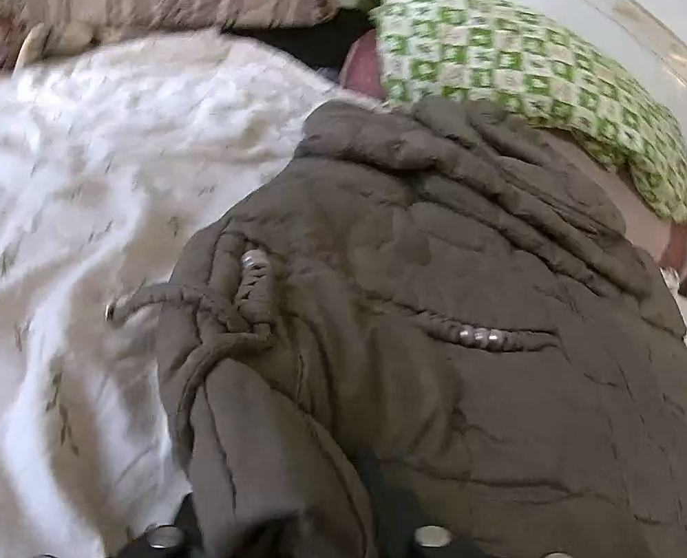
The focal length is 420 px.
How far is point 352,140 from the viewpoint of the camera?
34.8 cm

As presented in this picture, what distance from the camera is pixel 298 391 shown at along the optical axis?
11.4cm

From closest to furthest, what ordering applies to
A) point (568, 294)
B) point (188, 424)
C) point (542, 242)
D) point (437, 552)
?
point (437, 552), point (188, 424), point (568, 294), point (542, 242)

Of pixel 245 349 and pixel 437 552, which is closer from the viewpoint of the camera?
pixel 437 552

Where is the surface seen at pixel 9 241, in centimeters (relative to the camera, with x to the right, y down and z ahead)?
(-16.5, -2.6, 16.4)

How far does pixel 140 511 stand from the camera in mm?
97

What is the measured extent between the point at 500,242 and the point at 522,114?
1.332 feet

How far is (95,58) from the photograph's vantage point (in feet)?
1.63

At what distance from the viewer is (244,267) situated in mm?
150

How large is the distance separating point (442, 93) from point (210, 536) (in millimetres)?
661

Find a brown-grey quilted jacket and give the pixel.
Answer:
[440,334]

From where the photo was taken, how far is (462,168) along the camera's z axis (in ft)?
1.16

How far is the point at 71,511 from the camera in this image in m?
0.09

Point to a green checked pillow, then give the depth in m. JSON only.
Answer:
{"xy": [530, 71], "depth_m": 0.579}

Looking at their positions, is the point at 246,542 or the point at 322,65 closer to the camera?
the point at 246,542

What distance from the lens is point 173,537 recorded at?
0.07 metres

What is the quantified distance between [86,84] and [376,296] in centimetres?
49.8

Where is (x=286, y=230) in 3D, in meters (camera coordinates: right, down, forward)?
(-0.027, -0.024, 0.204)

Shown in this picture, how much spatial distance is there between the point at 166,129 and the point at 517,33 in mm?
582
